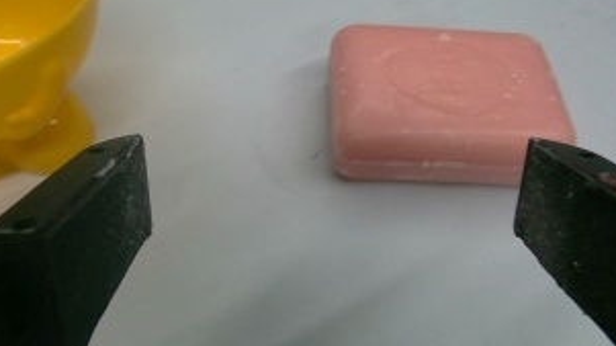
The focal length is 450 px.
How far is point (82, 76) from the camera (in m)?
0.172
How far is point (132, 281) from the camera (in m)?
0.132
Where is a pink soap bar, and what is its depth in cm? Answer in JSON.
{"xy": [445, 95], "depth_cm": 14.1}
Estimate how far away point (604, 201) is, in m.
0.071
